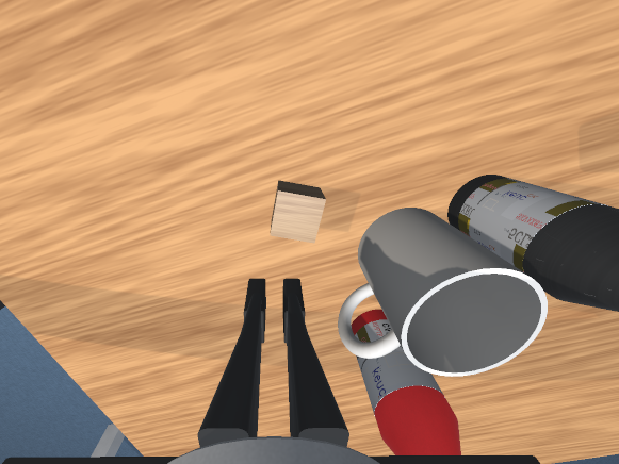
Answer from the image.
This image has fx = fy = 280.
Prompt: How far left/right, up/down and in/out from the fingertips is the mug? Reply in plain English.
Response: It needs 5.1 in to the right, 1.7 in down and 1.3 in forward.

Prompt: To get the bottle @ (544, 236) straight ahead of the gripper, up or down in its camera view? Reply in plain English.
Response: Up in the wrist-cam view.

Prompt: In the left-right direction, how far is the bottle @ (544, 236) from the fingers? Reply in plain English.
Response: Maybe 5.3 in to the right.

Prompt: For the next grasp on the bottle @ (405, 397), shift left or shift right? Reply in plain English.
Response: Right, that's it.

